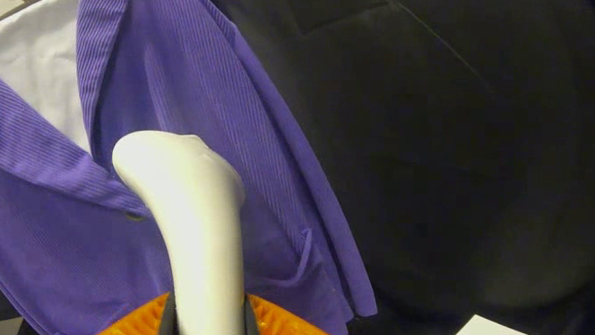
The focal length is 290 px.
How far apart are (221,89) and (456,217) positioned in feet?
1.978

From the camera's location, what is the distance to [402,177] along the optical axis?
2.268 feet

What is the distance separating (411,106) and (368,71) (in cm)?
13.8

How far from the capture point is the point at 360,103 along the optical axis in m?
0.709

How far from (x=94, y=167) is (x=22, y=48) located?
0.538 feet

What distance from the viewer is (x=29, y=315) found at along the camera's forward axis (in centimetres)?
16.6

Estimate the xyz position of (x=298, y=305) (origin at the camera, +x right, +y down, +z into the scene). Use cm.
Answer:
(1.1, 16.3, 27.5)

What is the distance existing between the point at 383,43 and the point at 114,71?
55.9 centimetres

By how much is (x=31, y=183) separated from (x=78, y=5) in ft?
0.631

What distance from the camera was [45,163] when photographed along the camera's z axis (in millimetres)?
162

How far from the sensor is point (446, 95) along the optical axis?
515 mm

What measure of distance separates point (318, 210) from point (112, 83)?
0.231 metres

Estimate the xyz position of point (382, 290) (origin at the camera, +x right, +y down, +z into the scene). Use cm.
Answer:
(31.2, 45.4, 87.7)

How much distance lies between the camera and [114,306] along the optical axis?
8.16 inches

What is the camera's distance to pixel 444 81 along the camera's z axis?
504mm

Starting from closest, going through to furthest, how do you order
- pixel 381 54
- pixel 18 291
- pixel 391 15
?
1. pixel 18 291
2. pixel 391 15
3. pixel 381 54

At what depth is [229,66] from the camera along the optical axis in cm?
22.8

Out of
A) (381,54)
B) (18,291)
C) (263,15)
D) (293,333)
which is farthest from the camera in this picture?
(263,15)

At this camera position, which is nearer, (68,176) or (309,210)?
(68,176)

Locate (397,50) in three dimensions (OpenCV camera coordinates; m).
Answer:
(0.231, -0.275, 0.557)

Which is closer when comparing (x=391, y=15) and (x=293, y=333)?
(x=293, y=333)

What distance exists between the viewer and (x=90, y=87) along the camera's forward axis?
0.595ft
